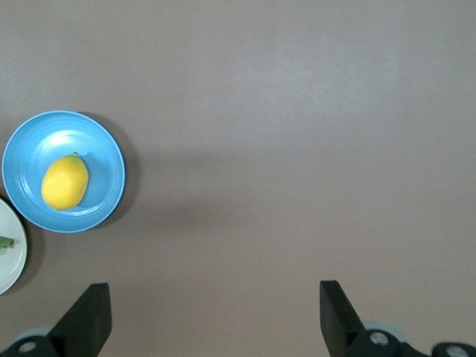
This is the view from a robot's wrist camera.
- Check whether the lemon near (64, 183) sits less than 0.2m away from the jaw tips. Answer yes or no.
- no
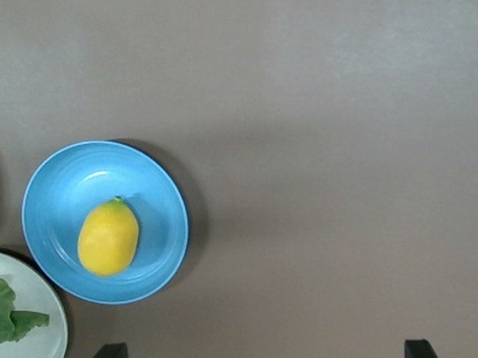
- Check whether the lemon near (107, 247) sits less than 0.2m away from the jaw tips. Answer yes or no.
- no
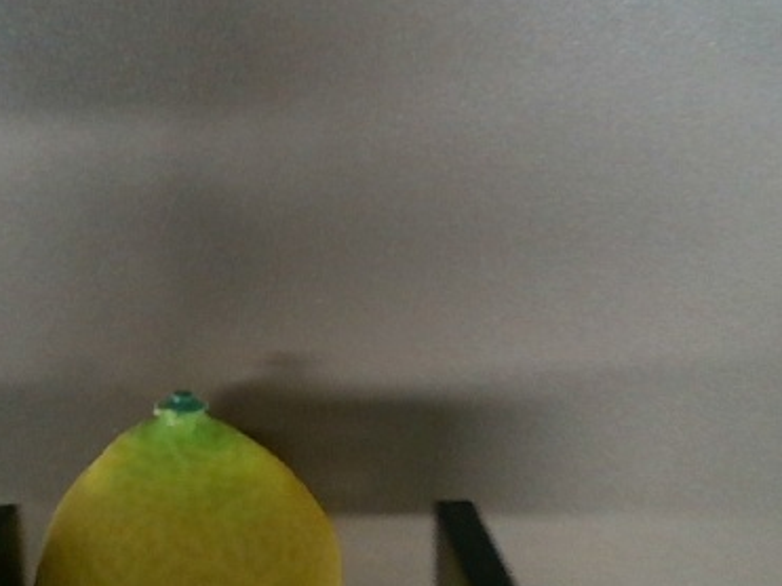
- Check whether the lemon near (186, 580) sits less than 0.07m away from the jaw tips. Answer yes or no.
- yes
